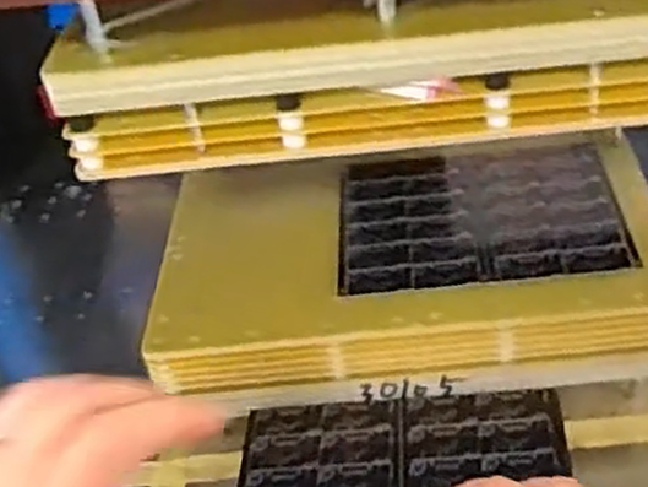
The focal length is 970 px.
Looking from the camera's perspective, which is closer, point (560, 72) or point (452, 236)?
point (560, 72)

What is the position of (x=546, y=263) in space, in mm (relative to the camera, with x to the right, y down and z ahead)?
(122, 11, 525)

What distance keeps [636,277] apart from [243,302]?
0.215 m

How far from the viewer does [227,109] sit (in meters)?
0.449

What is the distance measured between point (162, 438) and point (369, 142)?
0.651 ft

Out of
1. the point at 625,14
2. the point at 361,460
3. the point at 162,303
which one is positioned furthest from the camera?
the point at 162,303

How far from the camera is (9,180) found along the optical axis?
83.8 cm

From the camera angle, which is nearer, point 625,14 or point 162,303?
point 625,14

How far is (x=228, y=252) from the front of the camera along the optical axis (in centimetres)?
58.3

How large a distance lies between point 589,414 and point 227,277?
0.729 feet

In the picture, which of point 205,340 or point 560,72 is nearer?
point 560,72

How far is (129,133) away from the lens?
45.7 cm

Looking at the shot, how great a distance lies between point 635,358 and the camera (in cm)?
51.2

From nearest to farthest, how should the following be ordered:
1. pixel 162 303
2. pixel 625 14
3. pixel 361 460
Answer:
pixel 625 14 → pixel 361 460 → pixel 162 303

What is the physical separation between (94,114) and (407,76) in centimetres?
13.7

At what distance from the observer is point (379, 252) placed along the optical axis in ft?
1.814

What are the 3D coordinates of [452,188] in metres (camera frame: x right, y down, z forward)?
(0.079, -0.033, 0.600)

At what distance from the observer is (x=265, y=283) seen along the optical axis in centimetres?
55.1

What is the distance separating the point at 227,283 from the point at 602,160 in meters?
0.245

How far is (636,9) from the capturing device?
421 millimetres

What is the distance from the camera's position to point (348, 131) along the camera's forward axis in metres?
0.449

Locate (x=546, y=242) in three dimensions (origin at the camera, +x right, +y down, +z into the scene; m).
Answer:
(0.126, -0.001, 0.543)
